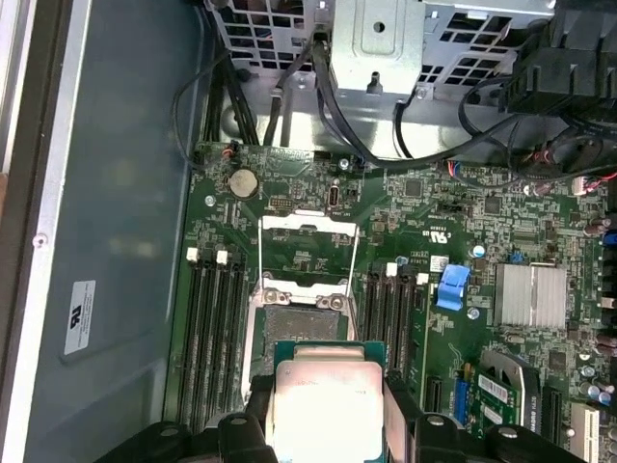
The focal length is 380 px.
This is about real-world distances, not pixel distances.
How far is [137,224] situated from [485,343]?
0.790 ft

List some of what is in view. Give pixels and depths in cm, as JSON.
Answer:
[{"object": "cpu cover", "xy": [307, 242], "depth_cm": 27.5}]

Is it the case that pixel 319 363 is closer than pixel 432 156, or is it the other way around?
pixel 319 363

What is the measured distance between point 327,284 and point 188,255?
0.097 meters

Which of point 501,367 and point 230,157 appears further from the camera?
point 230,157

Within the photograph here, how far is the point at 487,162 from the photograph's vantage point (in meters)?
0.291

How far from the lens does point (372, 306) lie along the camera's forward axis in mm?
267

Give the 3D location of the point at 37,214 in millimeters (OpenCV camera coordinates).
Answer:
(-90, -7, 126)

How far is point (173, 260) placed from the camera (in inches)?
10.46

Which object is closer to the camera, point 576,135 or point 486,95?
point 576,135

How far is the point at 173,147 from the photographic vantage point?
0.249 meters

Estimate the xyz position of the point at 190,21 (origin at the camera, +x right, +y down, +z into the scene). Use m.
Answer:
(-0.079, -0.145, 0.257)

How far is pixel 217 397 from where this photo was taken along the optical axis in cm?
26.5

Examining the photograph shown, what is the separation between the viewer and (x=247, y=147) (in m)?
0.282

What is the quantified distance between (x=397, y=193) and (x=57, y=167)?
0.696 ft

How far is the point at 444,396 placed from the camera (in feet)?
0.866

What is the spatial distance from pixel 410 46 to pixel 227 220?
0.531 ft

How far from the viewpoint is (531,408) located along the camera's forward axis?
197 mm
